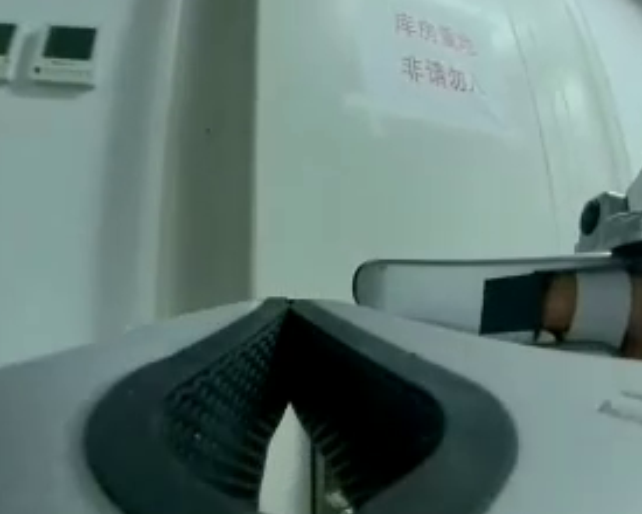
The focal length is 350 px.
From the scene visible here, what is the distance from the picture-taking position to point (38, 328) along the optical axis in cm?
31.1

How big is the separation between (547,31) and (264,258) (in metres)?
0.83

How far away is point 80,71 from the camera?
302 millimetres

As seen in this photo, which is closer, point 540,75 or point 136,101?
point 136,101

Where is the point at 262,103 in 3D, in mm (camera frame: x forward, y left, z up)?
(347, 62, 161)

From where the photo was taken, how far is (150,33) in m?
0.33

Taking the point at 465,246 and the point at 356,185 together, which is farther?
the point at 465,246

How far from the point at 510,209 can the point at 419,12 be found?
34.7cm

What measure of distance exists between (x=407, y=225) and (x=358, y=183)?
0.287 ft

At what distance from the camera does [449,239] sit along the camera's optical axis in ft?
1.58

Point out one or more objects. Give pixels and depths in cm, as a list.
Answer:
- door (416, 174): 45.0 cm

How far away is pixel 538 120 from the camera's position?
0.60 meters

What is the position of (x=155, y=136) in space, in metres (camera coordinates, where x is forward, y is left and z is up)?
(0.345, 0.183, 0.124)

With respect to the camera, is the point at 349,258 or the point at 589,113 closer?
the point at 349,258

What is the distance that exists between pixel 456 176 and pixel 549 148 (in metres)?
0.29

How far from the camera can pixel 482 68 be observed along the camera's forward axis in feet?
1.71

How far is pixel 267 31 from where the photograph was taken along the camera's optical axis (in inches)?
13.51

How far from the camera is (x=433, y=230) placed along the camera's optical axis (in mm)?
467
